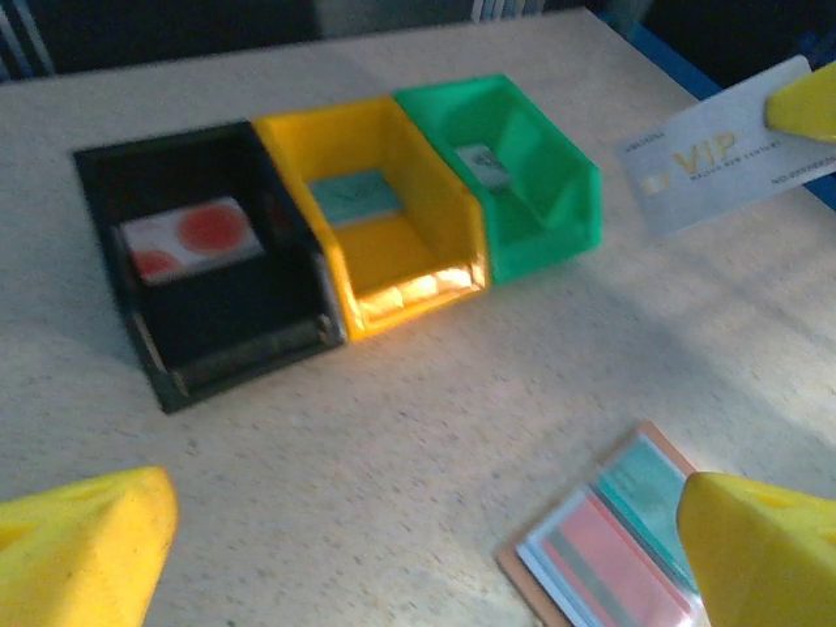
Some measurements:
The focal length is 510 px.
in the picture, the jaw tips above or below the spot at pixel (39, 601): above
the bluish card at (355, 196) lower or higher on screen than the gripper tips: higher
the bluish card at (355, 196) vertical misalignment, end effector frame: 0.039 metres down
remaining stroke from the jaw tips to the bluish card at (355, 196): 0.375 metres
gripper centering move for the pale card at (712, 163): 0.139 metres to the right / 0.026 metres up
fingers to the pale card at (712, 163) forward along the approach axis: 0.187 metres
